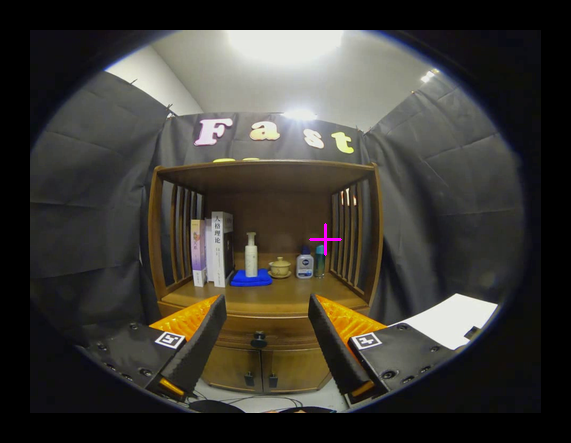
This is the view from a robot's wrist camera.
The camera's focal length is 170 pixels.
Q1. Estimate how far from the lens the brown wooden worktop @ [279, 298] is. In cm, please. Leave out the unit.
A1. 43.0

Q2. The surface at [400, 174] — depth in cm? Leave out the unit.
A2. 99.7

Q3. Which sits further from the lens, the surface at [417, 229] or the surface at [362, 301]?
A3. surface at [417, 229]

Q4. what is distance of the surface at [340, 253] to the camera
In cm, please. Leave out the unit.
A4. 59.3

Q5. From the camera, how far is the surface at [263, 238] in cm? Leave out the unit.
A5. 68.6

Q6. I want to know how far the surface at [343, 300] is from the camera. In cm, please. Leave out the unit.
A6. 40.2

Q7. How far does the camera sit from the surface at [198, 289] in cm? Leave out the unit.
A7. 43.2

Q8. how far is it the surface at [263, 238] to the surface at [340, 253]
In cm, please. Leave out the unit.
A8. 30.5

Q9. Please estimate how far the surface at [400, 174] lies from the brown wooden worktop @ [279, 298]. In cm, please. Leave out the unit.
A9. 118.5

